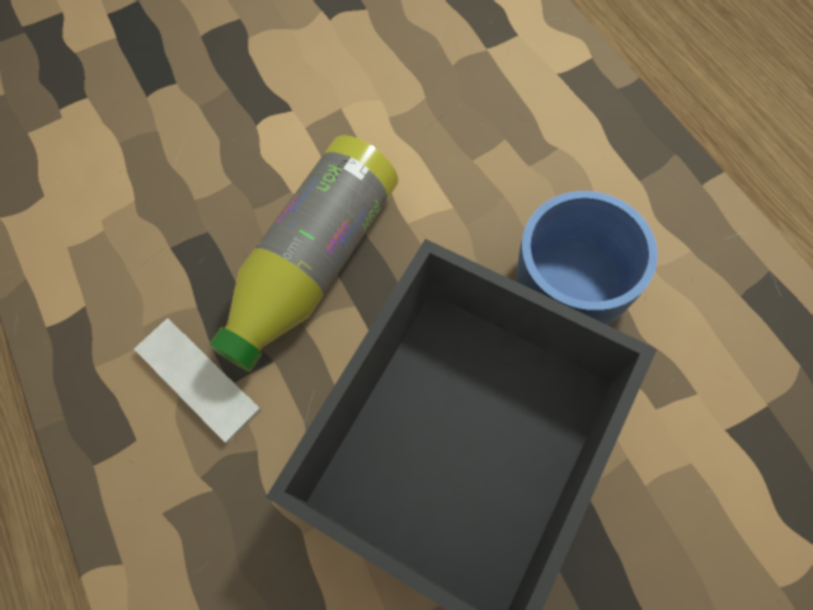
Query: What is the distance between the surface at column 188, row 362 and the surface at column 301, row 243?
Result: 110 mm
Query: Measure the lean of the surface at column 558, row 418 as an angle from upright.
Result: 90 degrees
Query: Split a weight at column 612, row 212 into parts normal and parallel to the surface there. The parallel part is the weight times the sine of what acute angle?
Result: 89 degrees
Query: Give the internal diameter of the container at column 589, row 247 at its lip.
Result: 70 mm
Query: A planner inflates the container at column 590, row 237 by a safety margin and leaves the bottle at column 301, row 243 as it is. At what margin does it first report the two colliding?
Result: 97 mm
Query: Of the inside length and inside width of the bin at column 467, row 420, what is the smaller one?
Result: 129 mm
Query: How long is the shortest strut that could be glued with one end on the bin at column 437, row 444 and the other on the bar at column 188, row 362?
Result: 51 mm
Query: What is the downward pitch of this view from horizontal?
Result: 68 degrees
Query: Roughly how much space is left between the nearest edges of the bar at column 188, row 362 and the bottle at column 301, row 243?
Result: 10 mm
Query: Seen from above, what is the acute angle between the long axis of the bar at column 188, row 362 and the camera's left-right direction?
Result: 42 degrees
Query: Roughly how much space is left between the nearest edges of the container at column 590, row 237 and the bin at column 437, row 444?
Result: 6 mm
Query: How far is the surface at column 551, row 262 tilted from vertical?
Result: 90 degrees
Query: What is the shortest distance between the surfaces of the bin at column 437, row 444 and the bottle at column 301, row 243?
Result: 50 mm
